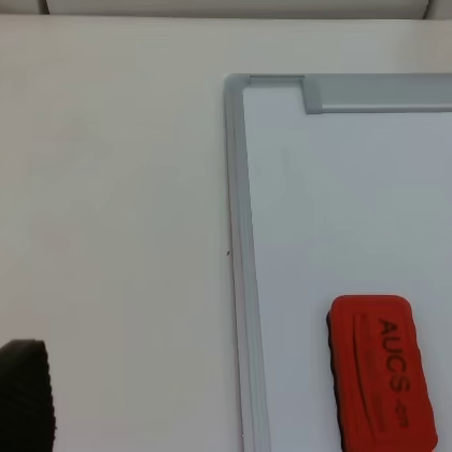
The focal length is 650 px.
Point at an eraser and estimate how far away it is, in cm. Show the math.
Location: (380, 370)
Edges: (334, 380), (422, 369)
Size in the image = √((422 − 334)² + (380 − 369)²) = 89 px
Physical size ≈ 5.7 cm
Depth = focal length × physical size ÷ size in the image = 650 × 5.7 ÷ 89 = 41.6 cm
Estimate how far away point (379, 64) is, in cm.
63.5
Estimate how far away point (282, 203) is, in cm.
52.3
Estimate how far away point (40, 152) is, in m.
0.544
